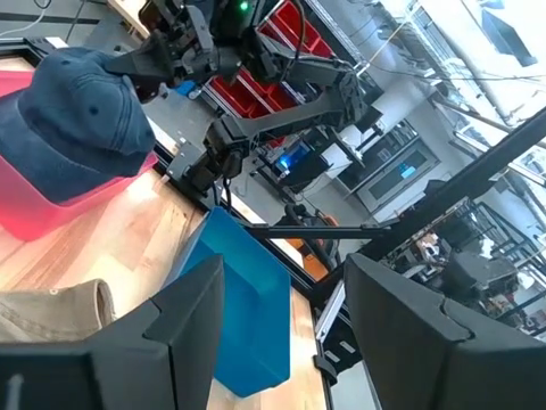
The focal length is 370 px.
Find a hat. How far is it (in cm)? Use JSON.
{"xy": [66, 129], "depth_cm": 40.6}
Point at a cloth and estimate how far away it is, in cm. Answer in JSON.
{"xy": [31, 317], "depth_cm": 31.8}
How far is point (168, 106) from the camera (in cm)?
351.0
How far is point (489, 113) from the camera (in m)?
4.27
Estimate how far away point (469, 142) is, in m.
4.43
